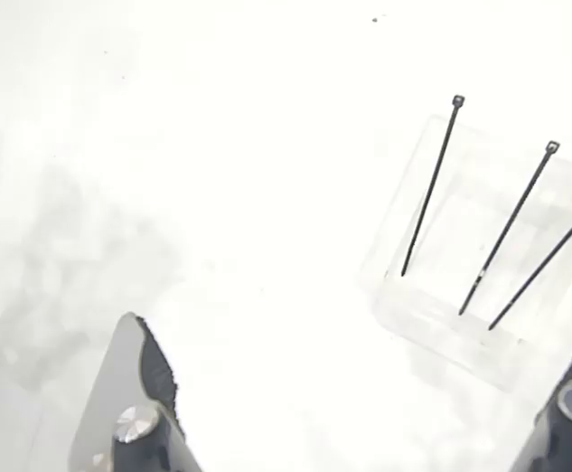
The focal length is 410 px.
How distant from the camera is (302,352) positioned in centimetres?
26.9

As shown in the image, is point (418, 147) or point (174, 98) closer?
point (418, 147)

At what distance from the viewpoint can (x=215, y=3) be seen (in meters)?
0.323

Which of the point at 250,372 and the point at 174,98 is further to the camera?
the point at 174,98

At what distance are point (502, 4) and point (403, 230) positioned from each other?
0.448 ft

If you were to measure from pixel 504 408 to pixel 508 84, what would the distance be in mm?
183

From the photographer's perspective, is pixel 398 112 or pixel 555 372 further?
pixel 398 112

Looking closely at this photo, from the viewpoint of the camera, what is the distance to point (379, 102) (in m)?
0.254

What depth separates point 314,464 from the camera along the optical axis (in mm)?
254

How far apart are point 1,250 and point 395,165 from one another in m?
0.364

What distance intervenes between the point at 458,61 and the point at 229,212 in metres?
0.180

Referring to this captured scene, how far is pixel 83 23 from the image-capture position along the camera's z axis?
0.385m

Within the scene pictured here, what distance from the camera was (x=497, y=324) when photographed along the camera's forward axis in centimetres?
20.2

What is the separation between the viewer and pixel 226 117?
315 mm

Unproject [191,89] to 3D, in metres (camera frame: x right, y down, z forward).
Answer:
(-0.061, -0.102, 0.332)

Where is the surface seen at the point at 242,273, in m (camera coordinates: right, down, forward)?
(-0.027, 0.028, 0.301)

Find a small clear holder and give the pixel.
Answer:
(472, 199)

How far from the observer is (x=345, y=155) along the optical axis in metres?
0.264
